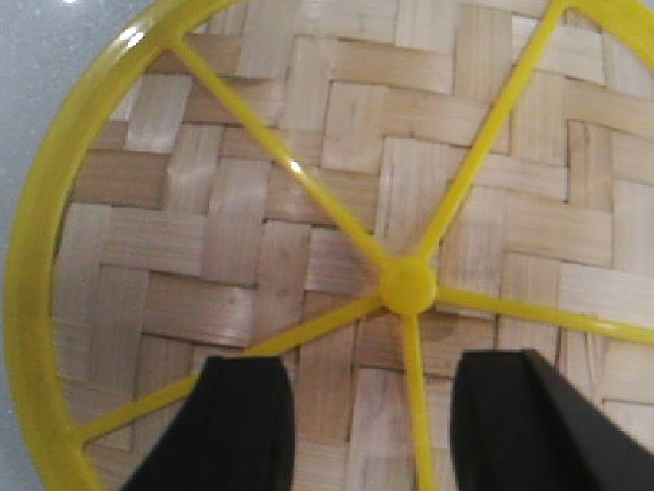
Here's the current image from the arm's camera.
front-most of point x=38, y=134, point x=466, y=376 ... point x=466, y=376
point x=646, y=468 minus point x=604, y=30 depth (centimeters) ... -12
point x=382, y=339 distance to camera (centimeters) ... 18
